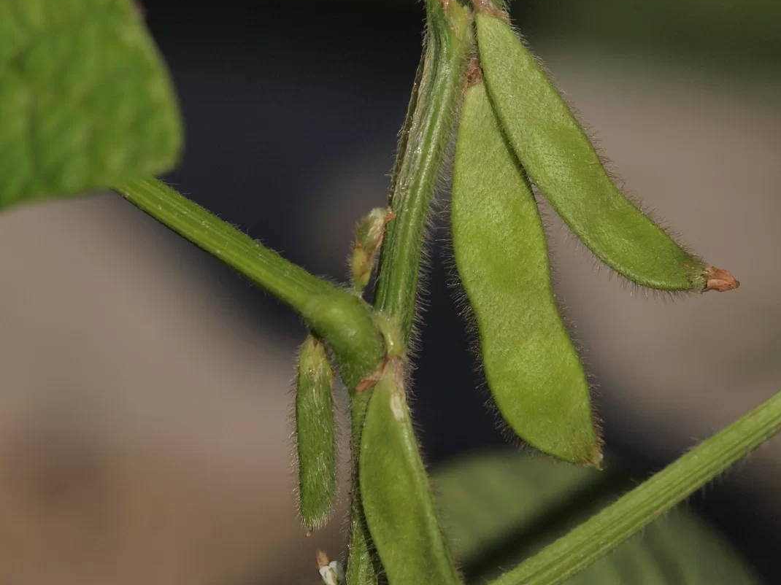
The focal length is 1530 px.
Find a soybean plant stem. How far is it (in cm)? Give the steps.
Position in the image: (268, 273)
Opposite edges: (130, 179), (382, 355)
Size in the image = √((382 − 130)² + (355 − 179)²) = 307 px
True size ≈ 2.7 cm
Depth = focal length × true size ÷ size in the image = 1530 × 2.7 ÷ 307 = 13.5 cm
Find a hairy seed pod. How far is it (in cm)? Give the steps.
Position in the image: (514, 291)
Opposite edges: (467, 92), (564, 459)
Size in the image = √((564 − 467)² + (459 − 92)²) = 380 px
True size ≈ 3.7 cm
Depth = focal length × true size ÷ size in the image = 1530 × 3.7 ÷ 380 = 14.9 cm
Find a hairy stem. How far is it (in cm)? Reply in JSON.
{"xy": [424, 146], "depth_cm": 14.1}
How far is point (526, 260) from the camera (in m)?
0.15
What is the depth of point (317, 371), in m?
0.14
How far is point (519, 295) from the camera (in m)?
0.15
